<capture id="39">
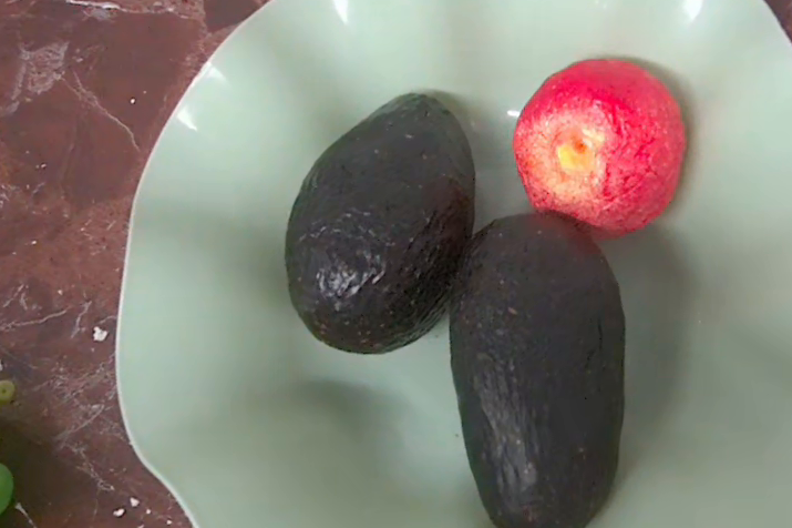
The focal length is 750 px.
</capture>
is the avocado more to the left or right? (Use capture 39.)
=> Right.
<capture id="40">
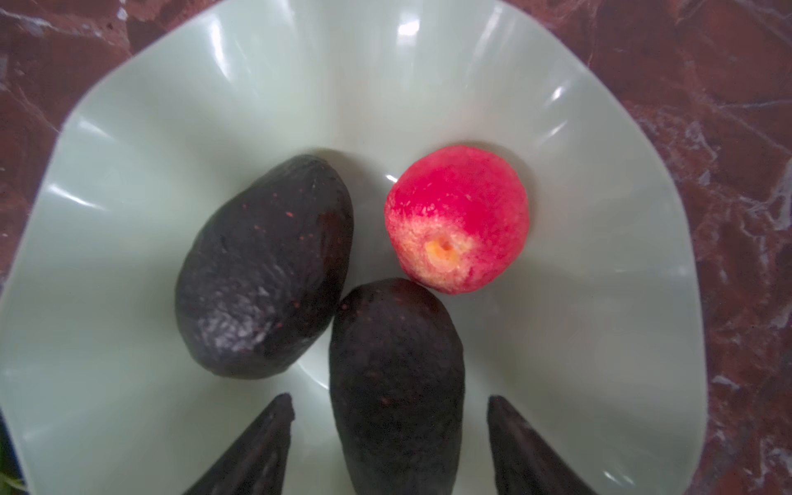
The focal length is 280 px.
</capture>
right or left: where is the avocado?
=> Left.
